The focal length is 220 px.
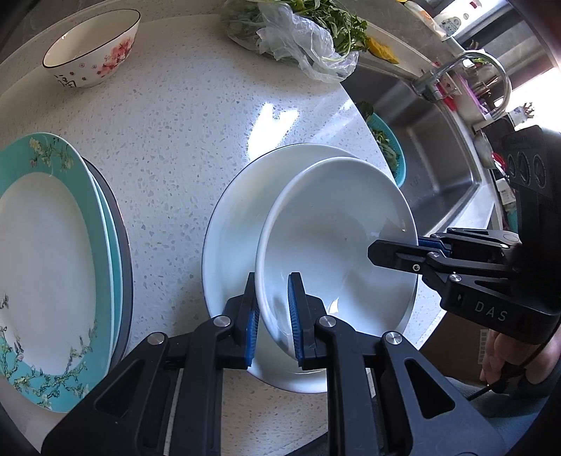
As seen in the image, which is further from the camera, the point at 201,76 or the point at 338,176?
the point at 201,76

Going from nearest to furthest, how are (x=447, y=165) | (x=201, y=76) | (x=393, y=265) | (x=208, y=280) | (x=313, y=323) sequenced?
(x=313, y=323)
(x=208, y=280)
(x=393, y=265)
(x=201, y=76)
(x=447, y=165)

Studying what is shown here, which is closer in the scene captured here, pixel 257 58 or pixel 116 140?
pixel 116 140

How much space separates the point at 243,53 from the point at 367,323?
1.152 ft

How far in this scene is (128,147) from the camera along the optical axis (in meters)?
0.159

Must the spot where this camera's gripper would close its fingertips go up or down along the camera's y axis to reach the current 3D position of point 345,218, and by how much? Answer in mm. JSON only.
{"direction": "up", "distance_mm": 41}

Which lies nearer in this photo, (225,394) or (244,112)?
(225,394)

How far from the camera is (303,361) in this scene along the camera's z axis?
6.4cm

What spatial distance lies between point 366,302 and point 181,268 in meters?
0.149

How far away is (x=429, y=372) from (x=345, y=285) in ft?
0.380

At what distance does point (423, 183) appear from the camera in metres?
0.738

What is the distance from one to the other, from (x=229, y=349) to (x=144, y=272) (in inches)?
4.65

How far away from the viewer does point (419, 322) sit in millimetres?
248

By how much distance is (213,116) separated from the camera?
19.6 centimetres

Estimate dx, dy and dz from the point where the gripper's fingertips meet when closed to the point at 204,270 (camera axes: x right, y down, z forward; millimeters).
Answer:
(-35, -12, -26)

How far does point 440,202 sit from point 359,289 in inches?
31.95

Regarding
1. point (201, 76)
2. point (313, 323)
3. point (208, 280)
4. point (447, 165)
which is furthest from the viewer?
point (447, 165)

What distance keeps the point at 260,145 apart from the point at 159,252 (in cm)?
13.8

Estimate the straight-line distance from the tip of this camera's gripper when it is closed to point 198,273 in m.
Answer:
0.068

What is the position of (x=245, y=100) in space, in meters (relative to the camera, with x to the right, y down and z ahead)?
(-0.032, -0.143, 0.215)

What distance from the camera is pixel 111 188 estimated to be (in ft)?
0.485

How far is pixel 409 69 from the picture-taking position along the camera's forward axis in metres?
0.490

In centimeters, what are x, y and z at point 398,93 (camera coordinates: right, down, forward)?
(43.2, -46.4, 56.1)

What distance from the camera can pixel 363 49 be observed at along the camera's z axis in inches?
10.15

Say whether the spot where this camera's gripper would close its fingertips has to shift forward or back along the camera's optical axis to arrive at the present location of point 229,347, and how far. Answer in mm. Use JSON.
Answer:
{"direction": "back", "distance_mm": 63}

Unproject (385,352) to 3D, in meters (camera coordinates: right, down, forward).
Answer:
(0.038, 0.043, 0.058)

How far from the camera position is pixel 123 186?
6.01 inches
